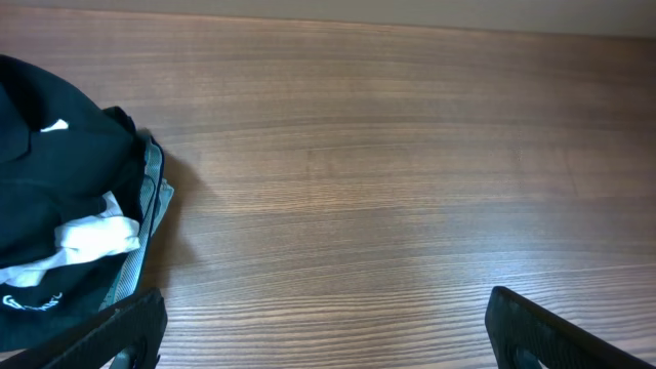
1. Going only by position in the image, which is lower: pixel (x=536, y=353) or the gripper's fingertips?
Pixel (x=536, y=353).
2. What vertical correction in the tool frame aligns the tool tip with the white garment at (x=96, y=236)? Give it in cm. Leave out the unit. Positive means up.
-11.9
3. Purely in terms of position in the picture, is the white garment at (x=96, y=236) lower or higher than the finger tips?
Higher.
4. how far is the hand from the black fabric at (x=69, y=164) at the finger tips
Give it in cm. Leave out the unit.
34.8
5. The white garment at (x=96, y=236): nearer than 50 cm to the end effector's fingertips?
Yes.
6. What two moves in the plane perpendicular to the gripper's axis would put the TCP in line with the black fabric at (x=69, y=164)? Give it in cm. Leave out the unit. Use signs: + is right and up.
[-25.6, -5.3]
